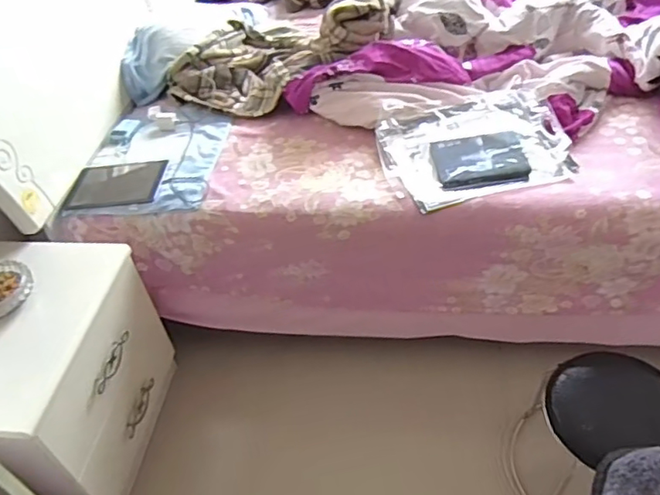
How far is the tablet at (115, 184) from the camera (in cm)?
146.4
